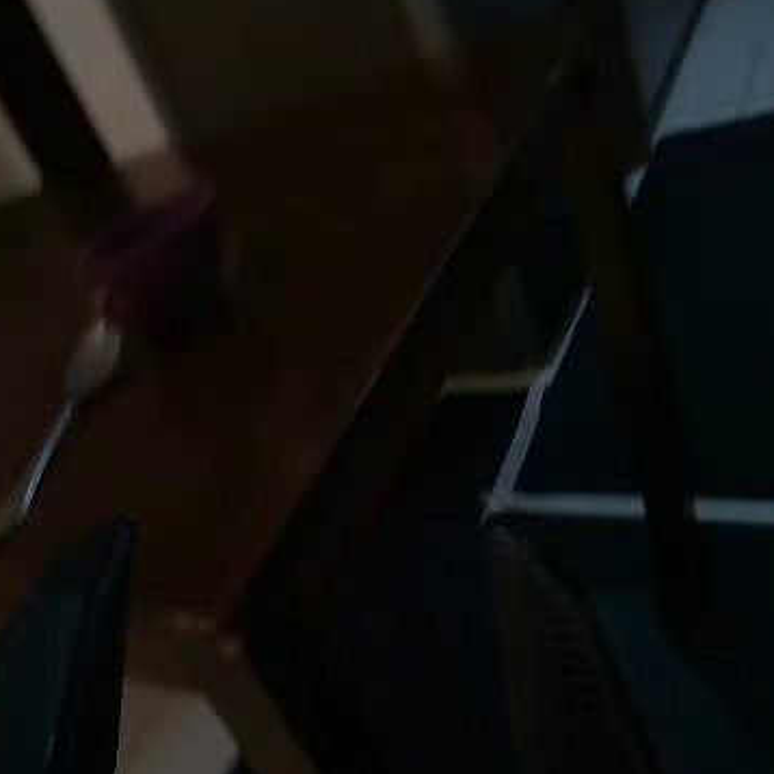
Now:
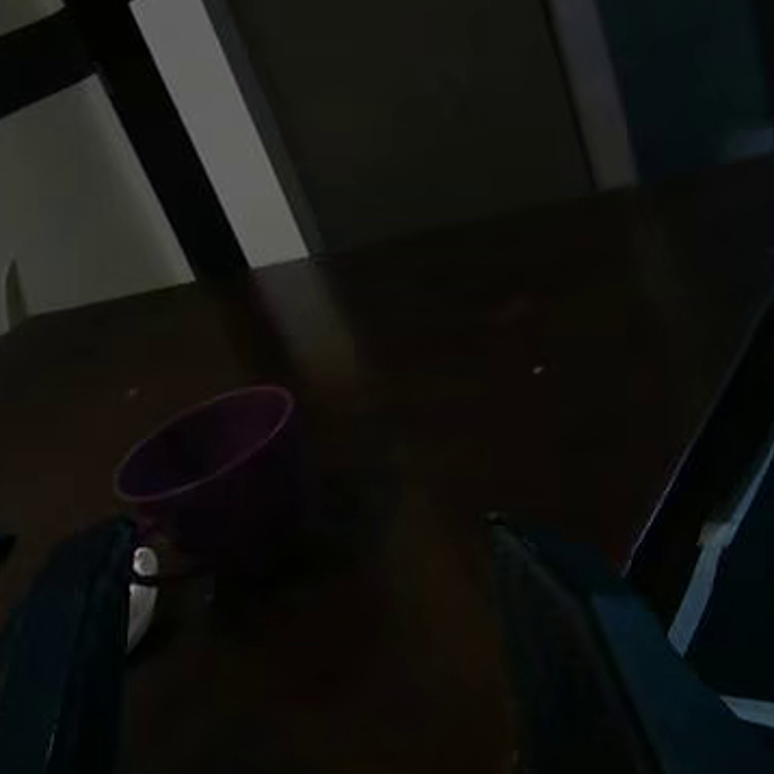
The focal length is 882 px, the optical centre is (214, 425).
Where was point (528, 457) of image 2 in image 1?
[374, 220]
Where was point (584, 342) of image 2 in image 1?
[409, 152]
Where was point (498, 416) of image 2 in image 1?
[352, 203]
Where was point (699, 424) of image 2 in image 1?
[482, 180]
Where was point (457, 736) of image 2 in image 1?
[341, 350]
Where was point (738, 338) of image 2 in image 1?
[508, 131]
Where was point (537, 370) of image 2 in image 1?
[377, 175]
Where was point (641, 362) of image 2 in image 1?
[447, 156]
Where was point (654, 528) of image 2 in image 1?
[454, 236]
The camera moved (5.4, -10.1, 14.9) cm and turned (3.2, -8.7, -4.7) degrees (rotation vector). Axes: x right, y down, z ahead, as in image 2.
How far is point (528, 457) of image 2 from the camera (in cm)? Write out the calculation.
Match in image 1: (374, 220)
Lens distortion: small
Without the rotation = (374, 220) rotated by (-3.2, 8.7, 4.7) degrees = (530, 284)
Disparity in y = 284 − 457 = -173 px
Pixels from centre = 284 − 425 = -141 px
Depth = (focal length × move down − pixels from centre × move ahead) / disparity = (882 × (-10.1) − (-141) × 14.9) / (-173) = (-8908.2 − (-2100.9)) / (-173) = -6807.3 / (-173) = 39.3 cm
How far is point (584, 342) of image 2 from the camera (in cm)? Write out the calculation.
Match in image 1: (409, 152)
Lens distortion: small
Without the rotation = (409, 152) rotated by (-3.2, 8.7, 4.7) degrees = (572, 216)
Disparity in y = 216 − 342 = -126 px
Pixels from centre = 216 − 425 = -209 px
Depth = (focal length × move down − pixels from centre × move ahead) / disparity = (882 × (-10.1) − (-209) × 14.9) / (-126) = (-8908.2 − (-3114.1)) / (-126) = -5794.1 / (-126) = 46.0 cm
